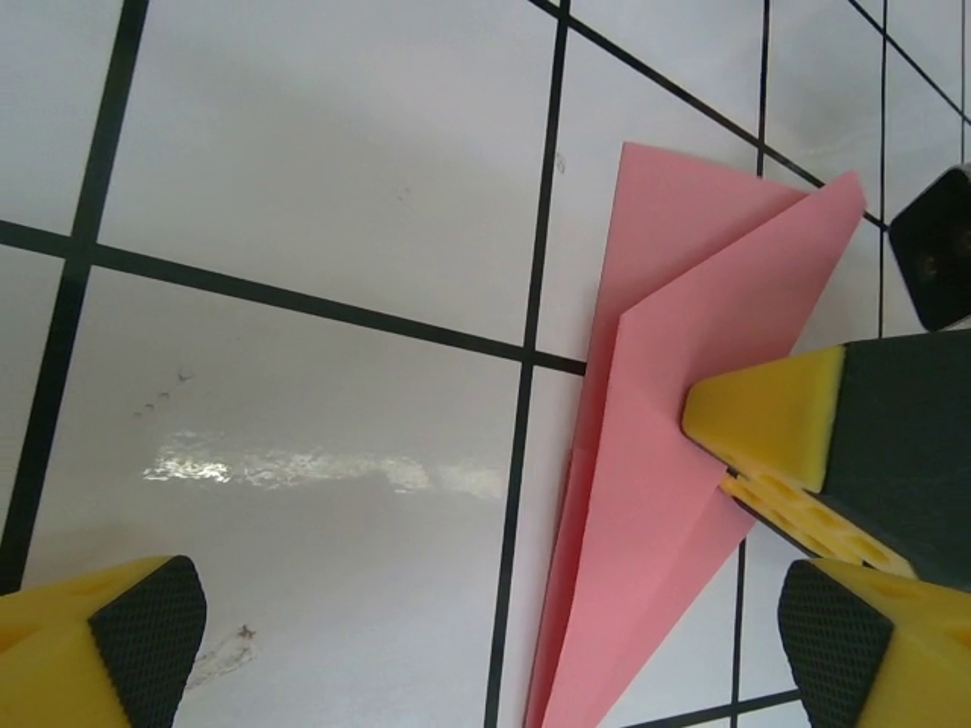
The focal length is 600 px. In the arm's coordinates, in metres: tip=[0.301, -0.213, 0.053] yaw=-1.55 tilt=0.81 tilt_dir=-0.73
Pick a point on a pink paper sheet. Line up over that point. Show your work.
Pink paper sheet: at (722, 257)
Where the gripper would land: (370, 541)
Gap right in the picture ≈ 0.116 m
Gap up in the picture ≈ 0.080 m
Picture right, in the arm's axes = (cos(yaw), sin(yaw)) = (cos(-1.55), sin(-1.55)) = (0.021, -1.000)
Picture up, in the arm's axes = (-sin(yaw), cos(yaw)) = (1.000, 0.021)
Move = gap right × picture right + gap up × picture up = 0.116 × (0.021, -1.000) + 0.080 × (1.000, 0.021) = (0.082, -0.114) m
New position = tip + move = (0.301, -0.213) + (0.082, -0.114) = (0.383, -0.327) m
Distance to move = √(0.082² + (-0.114)²) = 0.140 m
Lined up before moving (within 0.02 m)? 0.140 ≥ 0.02, so no
